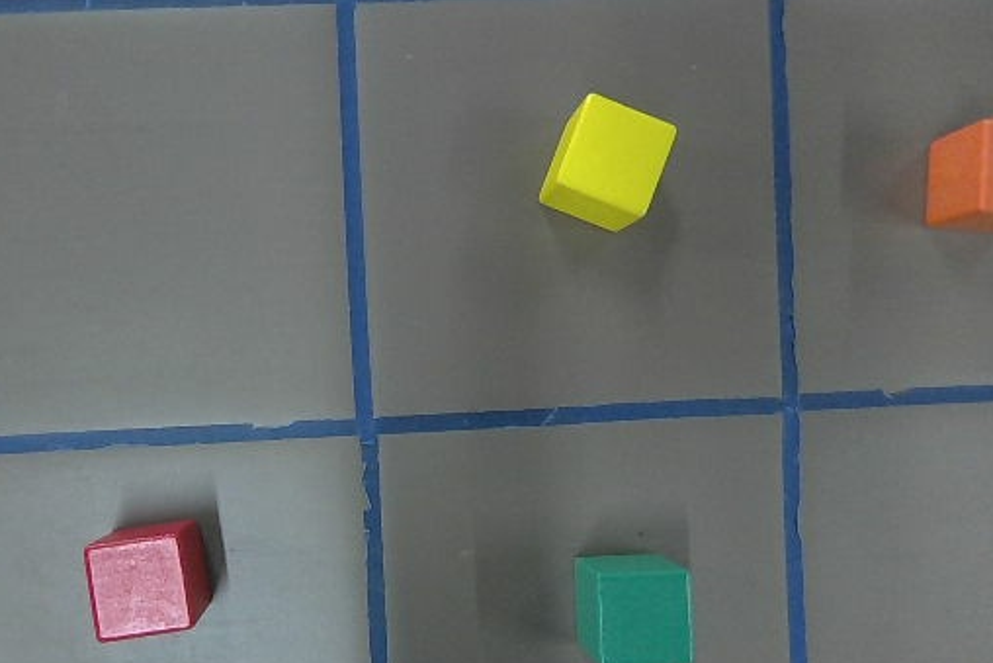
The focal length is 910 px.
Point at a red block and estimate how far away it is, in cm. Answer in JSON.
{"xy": [151, 587], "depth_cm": 45.0}
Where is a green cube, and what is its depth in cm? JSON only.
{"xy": [632, 597], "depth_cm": 46.3}
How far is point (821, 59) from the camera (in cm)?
51.4
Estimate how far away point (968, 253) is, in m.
0.519
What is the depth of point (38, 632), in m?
0.499
